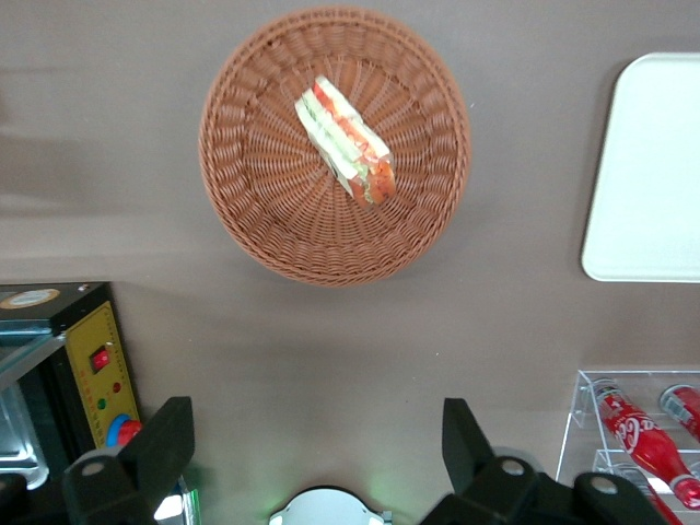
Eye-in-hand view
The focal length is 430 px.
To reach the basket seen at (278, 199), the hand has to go left.
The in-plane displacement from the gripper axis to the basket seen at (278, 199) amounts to 7.7 cm left and 7.6 cm up.
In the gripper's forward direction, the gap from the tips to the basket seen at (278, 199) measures 37.1 cm.
